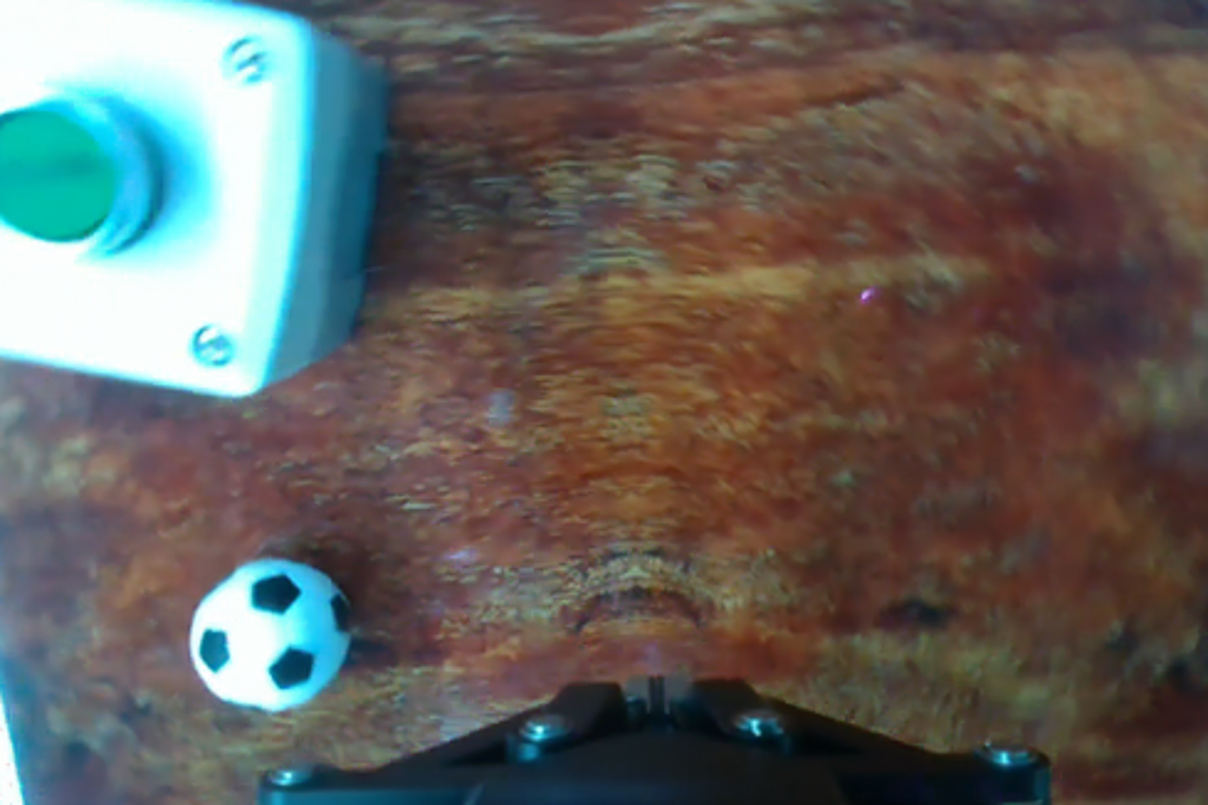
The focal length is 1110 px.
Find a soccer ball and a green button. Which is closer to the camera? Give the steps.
Soccer ball: pixel (268, 630), depth ≈ 25.4 cm
Green button: pixel (50, 174), depth ≈ 18.5 cm
Compare the depths: 18.5 < 25.4
Answer: green button
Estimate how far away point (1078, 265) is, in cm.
28.5
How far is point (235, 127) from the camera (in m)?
0.20
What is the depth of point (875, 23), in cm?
27.2
